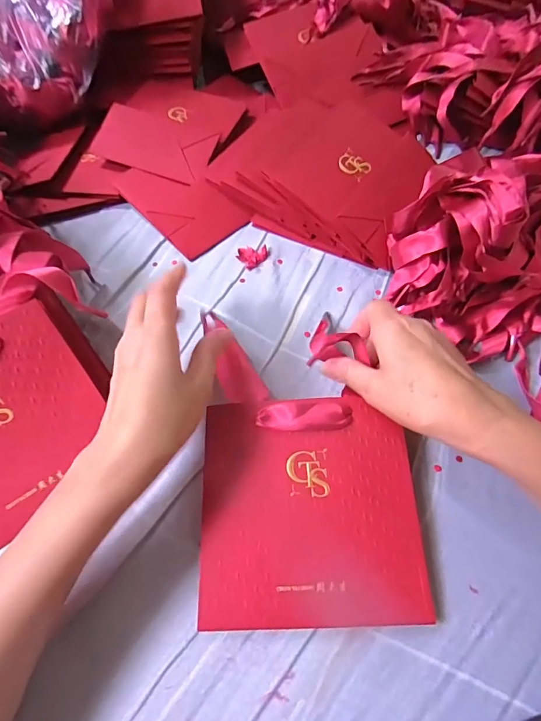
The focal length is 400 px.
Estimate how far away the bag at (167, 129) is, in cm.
46.4
